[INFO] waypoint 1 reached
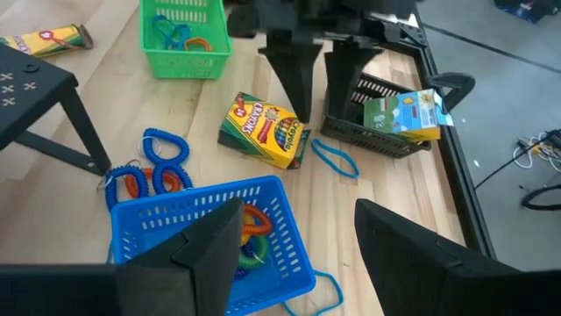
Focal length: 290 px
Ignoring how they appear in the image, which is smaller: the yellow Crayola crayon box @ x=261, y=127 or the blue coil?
blue coil

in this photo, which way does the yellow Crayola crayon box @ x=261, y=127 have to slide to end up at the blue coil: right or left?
left

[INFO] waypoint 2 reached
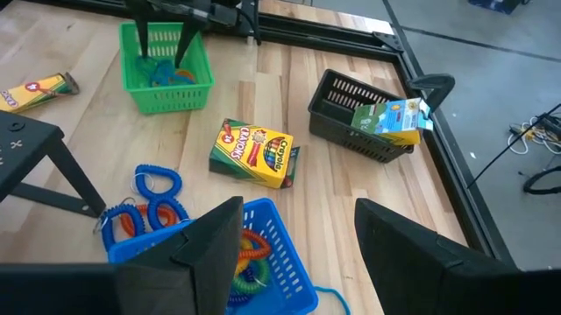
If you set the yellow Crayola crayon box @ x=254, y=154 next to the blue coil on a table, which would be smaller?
blue coil

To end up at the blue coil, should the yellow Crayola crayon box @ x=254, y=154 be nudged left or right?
left

